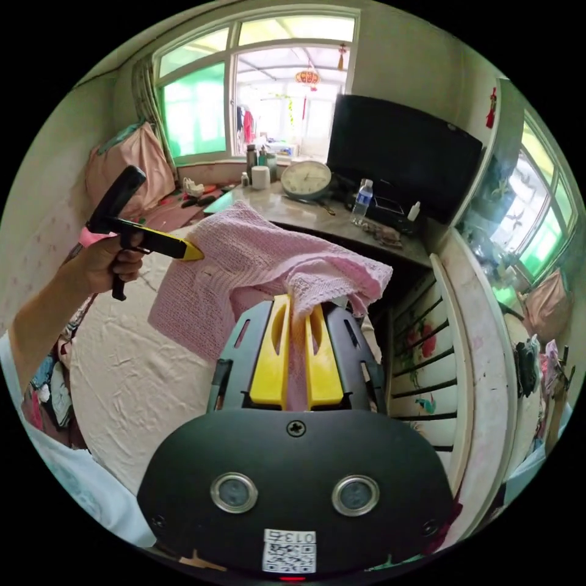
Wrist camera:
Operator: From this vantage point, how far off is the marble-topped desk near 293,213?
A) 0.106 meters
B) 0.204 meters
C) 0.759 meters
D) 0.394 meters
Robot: C)
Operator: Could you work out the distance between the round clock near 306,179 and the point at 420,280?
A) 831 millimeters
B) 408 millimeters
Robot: A)
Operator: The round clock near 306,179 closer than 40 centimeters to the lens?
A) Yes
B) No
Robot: B)
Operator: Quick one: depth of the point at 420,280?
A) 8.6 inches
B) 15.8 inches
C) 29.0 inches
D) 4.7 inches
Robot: C)
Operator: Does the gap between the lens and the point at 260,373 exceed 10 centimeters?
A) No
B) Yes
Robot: A)
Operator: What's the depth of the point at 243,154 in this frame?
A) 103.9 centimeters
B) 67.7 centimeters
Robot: A)
